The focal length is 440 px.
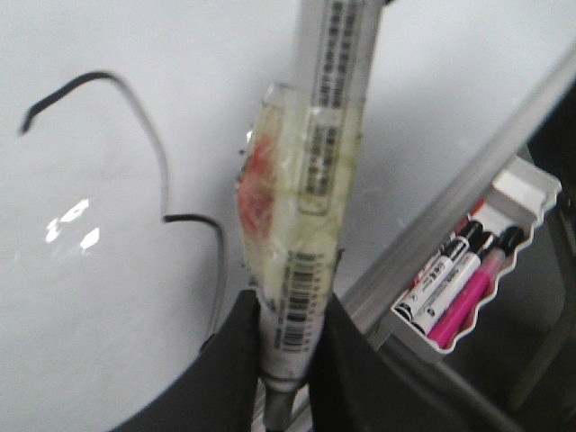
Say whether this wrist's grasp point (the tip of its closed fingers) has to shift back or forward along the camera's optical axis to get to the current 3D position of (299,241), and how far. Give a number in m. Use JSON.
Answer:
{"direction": "back", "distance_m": 0.026}

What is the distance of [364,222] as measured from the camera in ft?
0.671

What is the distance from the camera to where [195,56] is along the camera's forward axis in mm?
157

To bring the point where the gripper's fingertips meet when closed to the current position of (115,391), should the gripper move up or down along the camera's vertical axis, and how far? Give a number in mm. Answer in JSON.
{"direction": "down", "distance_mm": 24}

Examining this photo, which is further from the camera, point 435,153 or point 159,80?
point 435,153

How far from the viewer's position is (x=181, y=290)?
0.145m

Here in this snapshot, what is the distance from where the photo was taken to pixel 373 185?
21.1 cm

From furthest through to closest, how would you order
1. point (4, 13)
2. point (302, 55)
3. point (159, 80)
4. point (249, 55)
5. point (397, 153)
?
1. point (397, 153)
2. point (249, 55)
3. point (159, 80)
4. point (4, 13)
5. point (302, 55)

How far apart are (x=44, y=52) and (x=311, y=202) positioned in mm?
96

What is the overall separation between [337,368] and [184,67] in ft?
0.379

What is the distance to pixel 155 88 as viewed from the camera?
0.147 m

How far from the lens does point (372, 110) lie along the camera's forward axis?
8.52 inches

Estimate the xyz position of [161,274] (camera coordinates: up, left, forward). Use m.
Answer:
(-0.024, 0.041, 0.142)

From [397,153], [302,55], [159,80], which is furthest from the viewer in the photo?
[397,153]

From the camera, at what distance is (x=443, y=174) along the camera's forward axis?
247 mm

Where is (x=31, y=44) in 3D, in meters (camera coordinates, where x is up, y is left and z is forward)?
(0.044, 0.073, 0.127)

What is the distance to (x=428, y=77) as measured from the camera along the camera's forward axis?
242 millimetres

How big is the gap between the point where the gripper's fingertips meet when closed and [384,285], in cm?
9.9

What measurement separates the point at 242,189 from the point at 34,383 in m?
0.078

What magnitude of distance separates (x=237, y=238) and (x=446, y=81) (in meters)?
0.164

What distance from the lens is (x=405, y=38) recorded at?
0.762 ft

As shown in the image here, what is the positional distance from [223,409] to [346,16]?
6.5 cm

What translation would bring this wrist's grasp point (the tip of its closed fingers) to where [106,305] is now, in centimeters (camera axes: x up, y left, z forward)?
(0.1, 5.3, 1.5)

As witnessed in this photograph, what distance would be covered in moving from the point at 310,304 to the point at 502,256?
38.6 cm

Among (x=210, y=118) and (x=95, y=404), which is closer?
(x=95, y=404)

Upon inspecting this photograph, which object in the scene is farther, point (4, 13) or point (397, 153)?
point (397, 153)

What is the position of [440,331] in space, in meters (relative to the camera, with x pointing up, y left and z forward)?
(-0.109, -0.124, 0.364)
